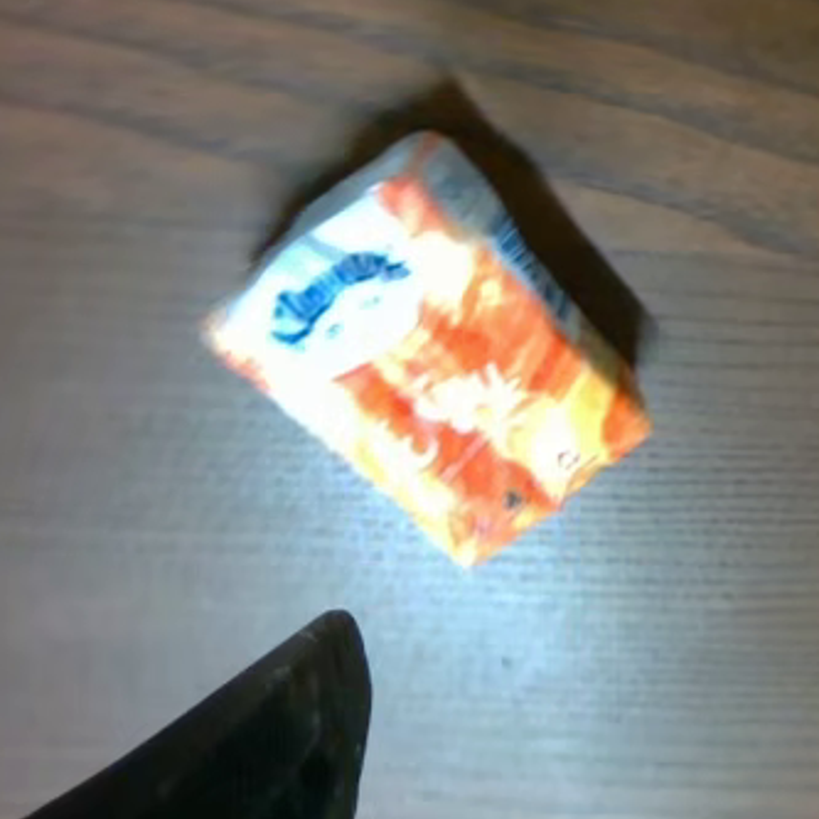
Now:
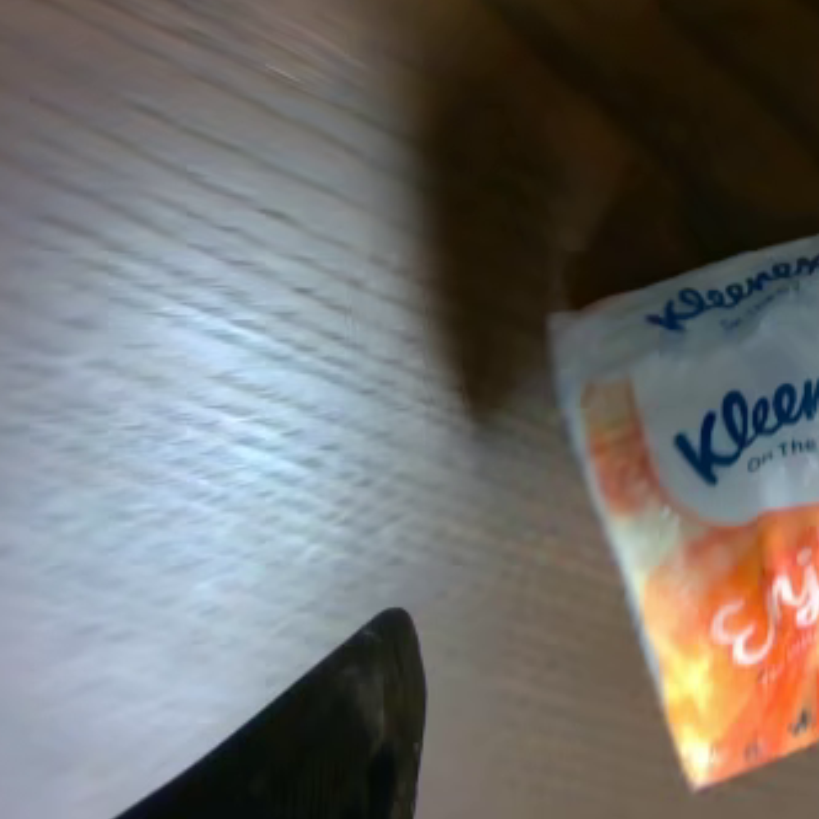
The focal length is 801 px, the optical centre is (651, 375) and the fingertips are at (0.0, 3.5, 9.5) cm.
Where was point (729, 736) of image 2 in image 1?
[456, 525]
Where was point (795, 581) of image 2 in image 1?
[429, 402]
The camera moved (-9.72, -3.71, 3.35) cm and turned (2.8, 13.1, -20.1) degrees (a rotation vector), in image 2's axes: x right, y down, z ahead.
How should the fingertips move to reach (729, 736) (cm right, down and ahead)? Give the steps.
Same point in image 1: (456, 525)
Lens distortion: small
Corrected for the turn = (456, 525) rotated by (-2.8, -13.1, 20.1) degrees = (195, 463)
Shift in x = 195 - 729 = -534 px
Pixels from centre = 195 - 651 = -456 px
Depth = (focal length * move right - pixels from centre * move ahead) / shift = (801 * (-9.72) - (-456) * 3.35) / (-534) = (-7785.72 - (-1527.6)) / (-534) = -6258.12 / (-534) = 11.7 cm
Right of the camera = (x - centre x) * depth / focal length = (729 - 651) * 11.7 / 801 = 1.1 cm
Down from the camera = (y - centre y) * depth / focal length = (736 - 375) * 11.7 / 801 = 5.3 cm
Offset = (right, down, depth) - fingertips = (1.1, 5.3, 11.7) - (0.0, 3.5, 9.5) = (1.1, 1.8, 2.2) cm
Would the fingertips close on that exact spot? no
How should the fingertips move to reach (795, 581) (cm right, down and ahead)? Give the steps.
Same point in image 1: (429, 402)
Lens distortion: small
Corrected for the turn = (429, 402) rotated by (-2.8, -13.1, 20.1) degrees = (216, 325)
Shift in x = 216 - 795 = -579 px
Pixels from centre = 216 - 651 = -435 px
Depth = (focal length * move right - pixels from centre * move ahead) / shift = (801 * (-9.72) - (-435) * 3.35) / (-579) = (-7785.72 - (-1457.25)) / (-579) = -6328.47 / (-579) = 10.9 cm
Right of the camera = (x - centre x) * depth / focal length = (795 - 651) * 10.9 / 801 = 2.0 cm
Down from the camera = (y - centre y) * depth / focal length = (581 - 375) * 10.9 / 801 = 2.8 cm
Offset = (right, down, depth) - fingertips = (2.0, 2.8, 10.9) - (0.0, 3.5, 9.5) = (2.0, -0.7, 1.4) cm
Would the fingertips close on that exact spot? no
